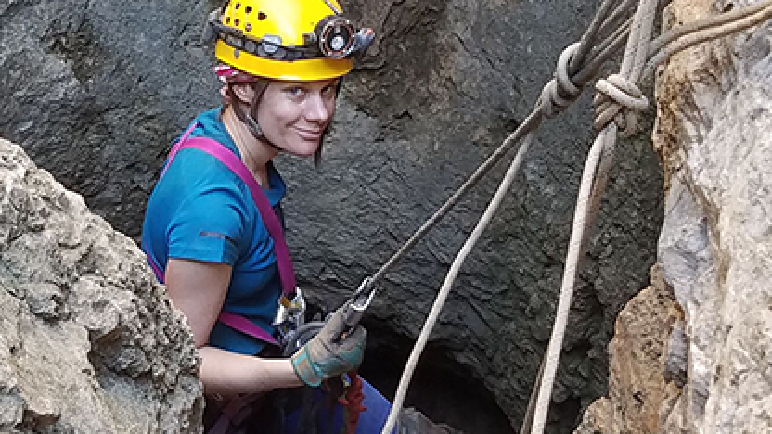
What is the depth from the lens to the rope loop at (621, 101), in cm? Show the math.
Edge pixels: (621, 76), (621, 136)
Physical size parallel to the image plane ≈ 8.1 cm
Size in pixels = 136 - 76 = 60 px
Focal length ≈ 1360 px
Depth = focal length · physical size / size in pixels = 1360 · 8.1 / 60 = 183.6 cm
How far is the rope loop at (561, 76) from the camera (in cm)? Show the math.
Edge pixels: (580, 41), (543, 115)
Physical size parallel to the image plane ≈ 12.8 cm
Size in pixels = √((580 - 543)² + (115 - 41)²) = 83 px
Depth = focal length · physical size / size in pixels = 1360 · 12.8 / 83 = 209.7 cm
